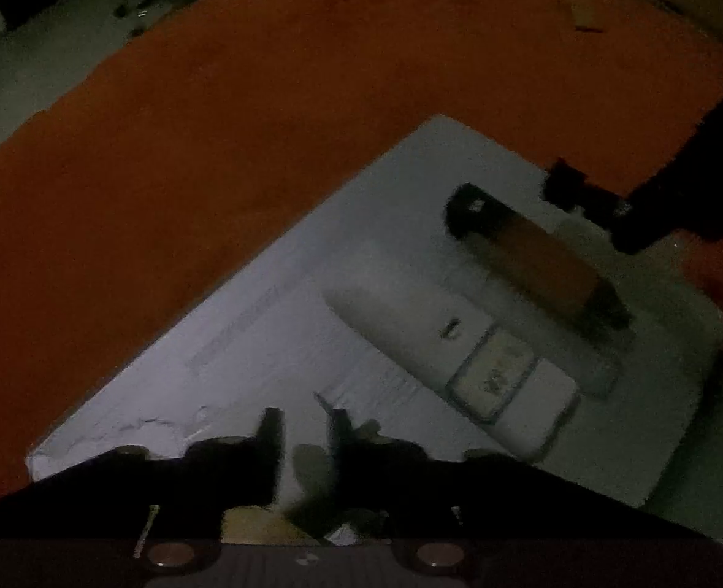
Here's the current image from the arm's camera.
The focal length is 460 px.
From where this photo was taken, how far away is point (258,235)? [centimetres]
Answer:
24.6 centimeters
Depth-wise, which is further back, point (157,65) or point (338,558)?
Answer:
Point (157,65)
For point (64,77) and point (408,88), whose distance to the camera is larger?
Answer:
Point (64,77)
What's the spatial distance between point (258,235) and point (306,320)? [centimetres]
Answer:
8.0 centimeters
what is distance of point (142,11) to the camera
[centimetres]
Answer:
161.4 centimeters
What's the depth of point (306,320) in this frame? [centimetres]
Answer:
18.8 centimeters
